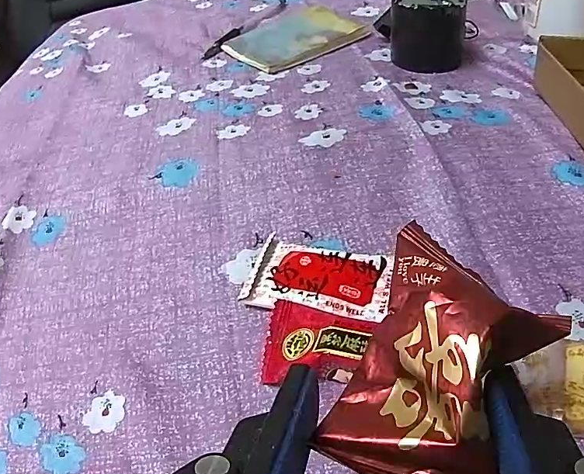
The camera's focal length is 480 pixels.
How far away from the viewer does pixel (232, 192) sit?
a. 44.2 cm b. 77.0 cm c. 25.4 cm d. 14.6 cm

c

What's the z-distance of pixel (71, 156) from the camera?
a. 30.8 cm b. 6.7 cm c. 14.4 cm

a

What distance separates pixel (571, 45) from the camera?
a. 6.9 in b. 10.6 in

b

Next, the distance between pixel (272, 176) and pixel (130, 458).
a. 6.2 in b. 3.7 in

a

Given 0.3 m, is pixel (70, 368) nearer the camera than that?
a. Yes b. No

a

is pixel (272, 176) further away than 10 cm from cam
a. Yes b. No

a

